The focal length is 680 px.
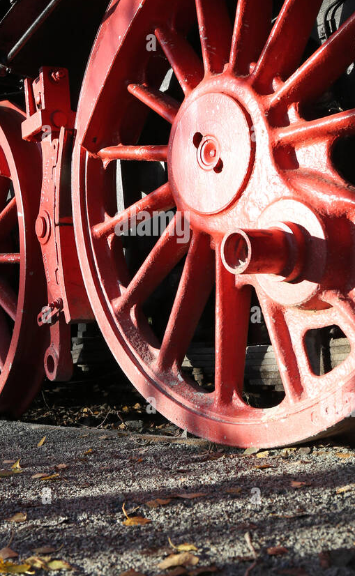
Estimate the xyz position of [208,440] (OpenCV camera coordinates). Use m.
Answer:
(0.10, 0.49, 2.21)

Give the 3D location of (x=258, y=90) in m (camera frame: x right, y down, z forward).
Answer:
(0.24, -0.58, 1.99)

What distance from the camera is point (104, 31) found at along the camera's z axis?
250 cm

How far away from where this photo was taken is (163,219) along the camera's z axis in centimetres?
272

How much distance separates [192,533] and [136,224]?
1372 millimetres

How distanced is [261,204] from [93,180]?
883 millimetres

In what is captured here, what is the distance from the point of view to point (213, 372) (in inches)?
123

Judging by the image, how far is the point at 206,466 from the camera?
78.0 inches

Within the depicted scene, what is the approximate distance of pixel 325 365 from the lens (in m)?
2.51

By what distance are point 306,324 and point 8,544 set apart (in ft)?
3.16

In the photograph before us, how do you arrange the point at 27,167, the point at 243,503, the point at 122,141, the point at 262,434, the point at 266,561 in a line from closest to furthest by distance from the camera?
the point at 266,561 → the point at 243,503 → the point at 262,434 → the point at 122,141 → the point at 27,167

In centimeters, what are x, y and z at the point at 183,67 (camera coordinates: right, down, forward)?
(2, -76, 233)

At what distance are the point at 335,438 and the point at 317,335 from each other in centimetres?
64

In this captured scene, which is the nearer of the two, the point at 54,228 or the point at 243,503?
the point at 243,503

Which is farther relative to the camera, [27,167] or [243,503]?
[27,167]

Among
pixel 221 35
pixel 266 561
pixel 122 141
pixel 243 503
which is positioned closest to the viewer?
pixel 266 561

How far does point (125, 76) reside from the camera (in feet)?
8.27

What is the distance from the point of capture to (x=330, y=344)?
99.5 inches

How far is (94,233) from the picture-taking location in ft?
8.47

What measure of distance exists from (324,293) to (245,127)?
0.55 metres

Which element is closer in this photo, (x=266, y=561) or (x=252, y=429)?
(x=266, y=561)

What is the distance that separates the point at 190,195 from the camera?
7.23 ft

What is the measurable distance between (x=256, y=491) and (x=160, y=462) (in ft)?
1.72
